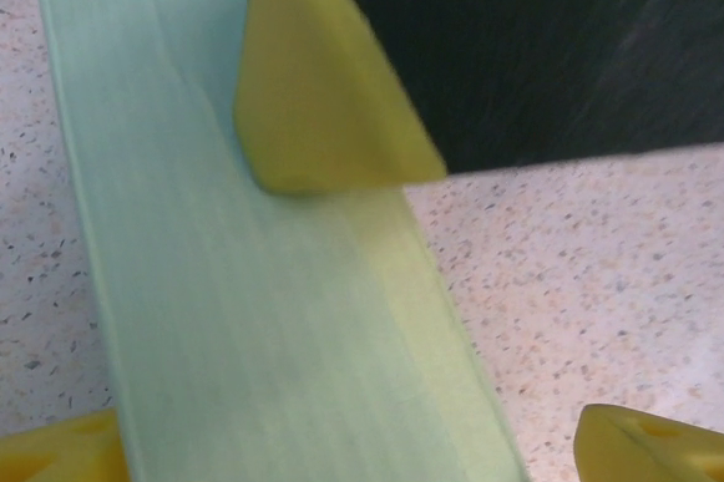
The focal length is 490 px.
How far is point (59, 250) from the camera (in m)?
0.178
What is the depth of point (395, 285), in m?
0.076
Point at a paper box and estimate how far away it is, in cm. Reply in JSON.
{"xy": [256, 365], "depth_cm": 6.7}
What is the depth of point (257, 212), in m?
0.077
